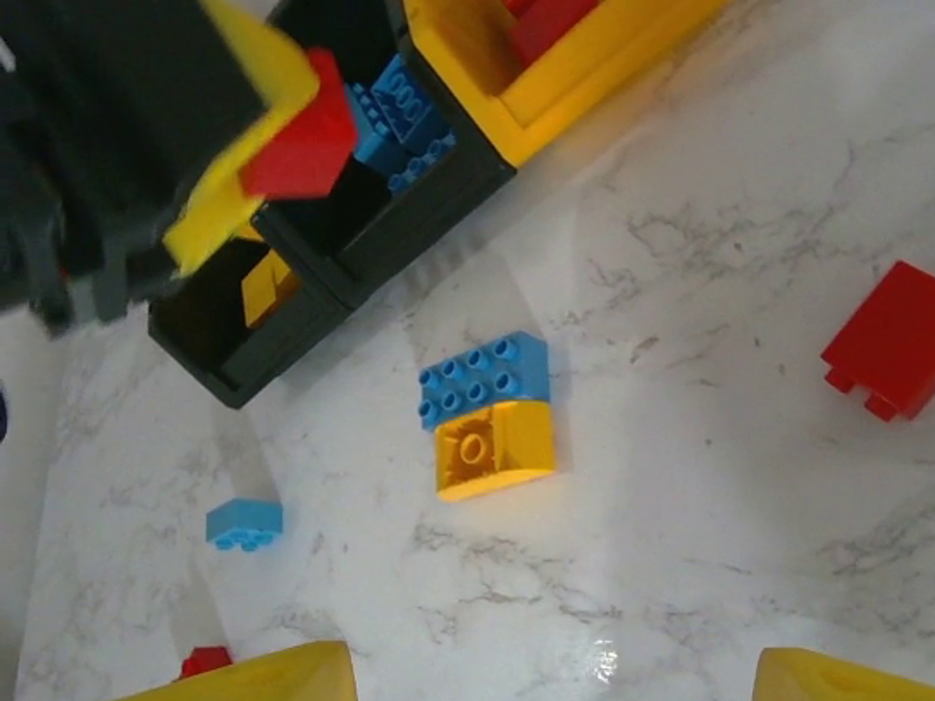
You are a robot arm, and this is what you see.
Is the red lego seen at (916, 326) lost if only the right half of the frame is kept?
no
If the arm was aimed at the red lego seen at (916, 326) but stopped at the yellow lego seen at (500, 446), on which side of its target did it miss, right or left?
left
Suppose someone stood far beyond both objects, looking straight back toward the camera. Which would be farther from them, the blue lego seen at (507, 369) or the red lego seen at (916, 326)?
the red lego
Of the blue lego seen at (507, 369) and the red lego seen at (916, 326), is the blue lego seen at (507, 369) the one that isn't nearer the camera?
yes
